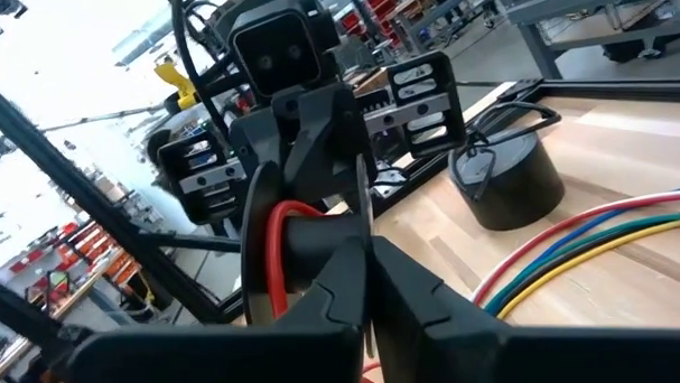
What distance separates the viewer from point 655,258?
0.291 m

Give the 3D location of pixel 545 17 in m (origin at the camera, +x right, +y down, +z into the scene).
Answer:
(0.935, -0.795, 1.668)

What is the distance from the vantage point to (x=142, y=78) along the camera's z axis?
4.735 m

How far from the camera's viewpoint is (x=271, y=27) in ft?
0.685

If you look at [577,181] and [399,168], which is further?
[399,168]

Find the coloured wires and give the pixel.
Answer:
[579,244]

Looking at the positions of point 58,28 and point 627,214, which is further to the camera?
point 58,28

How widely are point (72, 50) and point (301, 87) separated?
479.0cm

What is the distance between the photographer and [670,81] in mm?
433

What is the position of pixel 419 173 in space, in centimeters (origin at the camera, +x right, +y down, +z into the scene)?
(14.1, -3.3, 65.3)

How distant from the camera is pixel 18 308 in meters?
0.618

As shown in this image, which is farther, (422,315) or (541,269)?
(541,269)

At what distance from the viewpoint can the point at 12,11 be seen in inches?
116.42

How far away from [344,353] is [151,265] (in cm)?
69.2

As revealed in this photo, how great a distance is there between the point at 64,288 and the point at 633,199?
3854mm

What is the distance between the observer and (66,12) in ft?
11.267

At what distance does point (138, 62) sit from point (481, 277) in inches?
204.54

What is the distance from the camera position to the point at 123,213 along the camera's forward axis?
0.607 m
